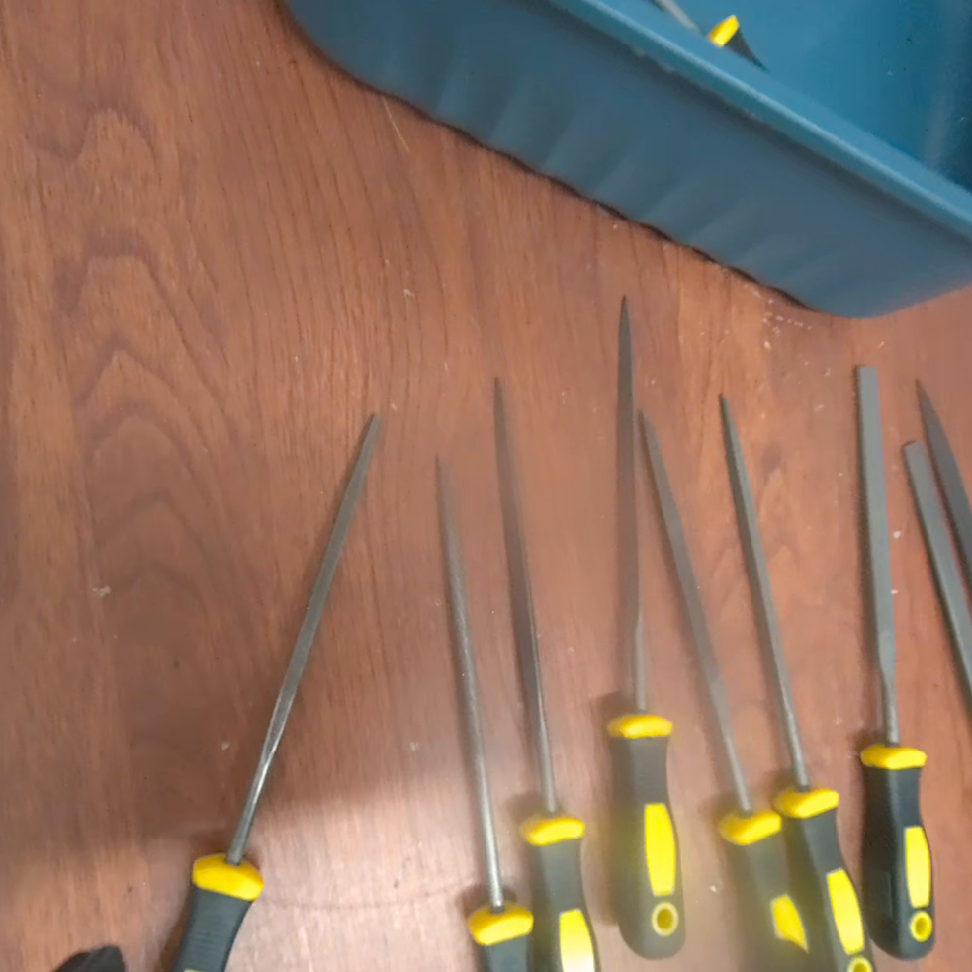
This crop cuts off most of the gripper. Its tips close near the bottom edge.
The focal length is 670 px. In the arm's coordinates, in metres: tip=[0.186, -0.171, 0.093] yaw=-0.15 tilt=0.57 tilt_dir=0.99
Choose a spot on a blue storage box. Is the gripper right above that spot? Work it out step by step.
Blue storage box: pixel (958, 131)
Spot straight below the gripper: (360, 800)
Error right in the picture ≈ 0.198 m
Error up in the picture ≈ 0.196 m
Picture right, in the arm's axes = (cos(yaw), sin(yaw)) = (cos(-0.15), sin(-0.15)) = (0.989, -0.149)
Picture up, in the arm's axes = (-sin(yaw), cos(yaw)) = (0.149, 0.989)
Move = error right * picture right + error up * picture up = 0.198 * (0.989, -0.149) + 0.196 * (0.149, 0.989) = (0.225, 0.164) m
New position = tip + move = (0.186, -0.171) + (0.225, 0.164) = (0.411, -0.007) m
Length of the move = sqrt(0.225^2 + 0.164^2) = 0.278 m
Lined up (within 0.02 m)? 0.278 >= 0.02, so no
